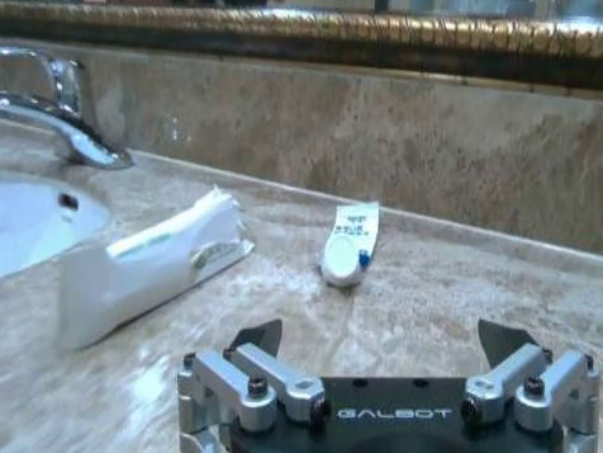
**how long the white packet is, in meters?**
0.153

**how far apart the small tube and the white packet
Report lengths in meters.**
0.158

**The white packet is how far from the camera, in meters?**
0.297

